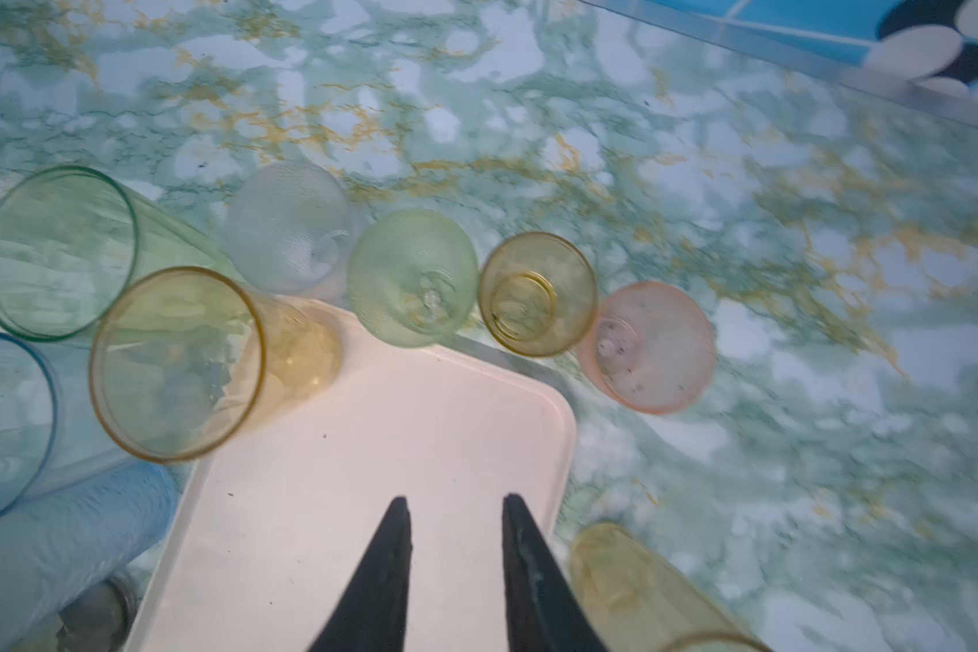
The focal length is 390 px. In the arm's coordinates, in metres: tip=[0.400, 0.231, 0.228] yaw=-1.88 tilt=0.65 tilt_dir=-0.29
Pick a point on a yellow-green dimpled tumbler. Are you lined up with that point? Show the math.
Yellow-green dimpled tumbler: at (414, 261)
Where the gripper would land if lowered vertically: (450, 419)
Gap right in the picture ≈ -0.021 m
Gap up in the picture ≈ 0.094 m
Picture right, in the arm's axes = (cos(yaw), sin(yaw)) = (cos(-1.88), sin(-1.88)) = (-0.304, -0.953)
Picture up, in the arm's axes = (-sin(yaw), cos(yaw)) = (0.953, -0.304)
Move = gap right × picture right + gap up × picture up = -0.021 × (-0.304, -0.953) + 0.094 × (0.953, -0.304) = (0.096, -0.009) m
New position = tip + move = (0.400, 0.231) + (0.096, -0.009) = (0.496, 0.222) m
Distance to move = √(0.096² + (-0.009)²) = 0.096 m
Lined up (within 0.02 m)? 0.096 ≥ 0.02, so no
